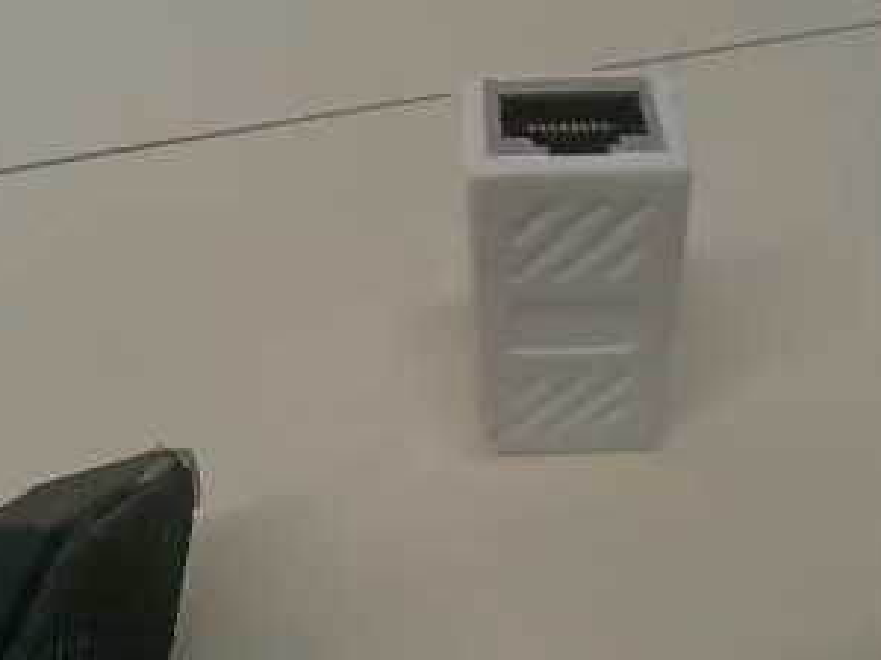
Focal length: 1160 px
<question>Jaw opening for the white coupler near 576,269, in cm?</question>
<answer>1.9 centimetres</answer>
<question>How far into the scene is the white coupler near 576,269, counting from the camera?
[a] 27.5 centimetres [b] 10.5 centimetres [c] 44.4 centimetres [d] 17.0 centimetres</question>
<answer>[b] 10.5 centimetres</answer>
<question>Sanity check: how long is the white coupler near 576,269 really?
[a] 3.8 centimetres [b] 5.3 centimetres</question>
<answer>[a] 3.8 centimetres</answer>
